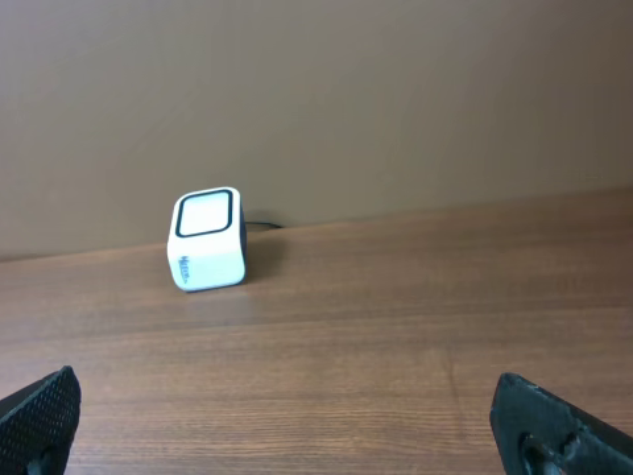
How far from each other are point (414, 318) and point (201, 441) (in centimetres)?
21.7

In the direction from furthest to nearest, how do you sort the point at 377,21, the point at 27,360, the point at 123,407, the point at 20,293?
the point at 20,293, the point at 377,21, the point at 27,360, the point at 123,407

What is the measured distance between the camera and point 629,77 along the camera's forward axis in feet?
1.77

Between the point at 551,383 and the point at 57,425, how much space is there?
1.096 ft

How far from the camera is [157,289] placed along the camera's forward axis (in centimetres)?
53.4

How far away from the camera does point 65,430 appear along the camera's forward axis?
0.09m

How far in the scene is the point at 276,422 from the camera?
1.053 ft

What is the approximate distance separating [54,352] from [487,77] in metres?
0.60

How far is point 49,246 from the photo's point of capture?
683 millimetres

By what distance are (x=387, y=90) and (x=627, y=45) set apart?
277 mm

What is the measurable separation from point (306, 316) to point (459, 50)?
37.0 cm

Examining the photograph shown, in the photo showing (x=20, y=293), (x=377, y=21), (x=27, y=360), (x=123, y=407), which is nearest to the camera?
(x=123, y=407)

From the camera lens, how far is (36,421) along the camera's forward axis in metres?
0.07

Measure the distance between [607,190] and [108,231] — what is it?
0.73 metres

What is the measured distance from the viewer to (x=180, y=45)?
1.763ft

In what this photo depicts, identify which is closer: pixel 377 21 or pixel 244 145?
pixel 377 21

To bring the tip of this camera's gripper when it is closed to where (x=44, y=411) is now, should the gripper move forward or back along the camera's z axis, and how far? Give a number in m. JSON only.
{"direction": "back", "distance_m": 0.017}

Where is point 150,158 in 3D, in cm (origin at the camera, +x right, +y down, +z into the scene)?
(-24.2, -11.5, 60.8)

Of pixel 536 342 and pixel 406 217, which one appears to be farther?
pixel 406 217

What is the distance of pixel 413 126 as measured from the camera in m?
0.57

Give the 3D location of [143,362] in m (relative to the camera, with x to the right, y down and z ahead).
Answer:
(-0.170, 0.122, 0.406)

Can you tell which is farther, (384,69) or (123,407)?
(384,69)

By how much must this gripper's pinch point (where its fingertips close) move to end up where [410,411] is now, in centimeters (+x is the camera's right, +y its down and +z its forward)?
(7.5, 9.2, 22.2)

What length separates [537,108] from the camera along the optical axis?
560 millimetres

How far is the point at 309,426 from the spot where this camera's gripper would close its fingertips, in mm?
244

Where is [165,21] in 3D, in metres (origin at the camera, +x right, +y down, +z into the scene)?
(-0.191, -0.273, 0.525)

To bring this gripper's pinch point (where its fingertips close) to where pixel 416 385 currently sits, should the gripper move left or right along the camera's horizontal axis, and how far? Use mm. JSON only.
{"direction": "right", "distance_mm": 83}
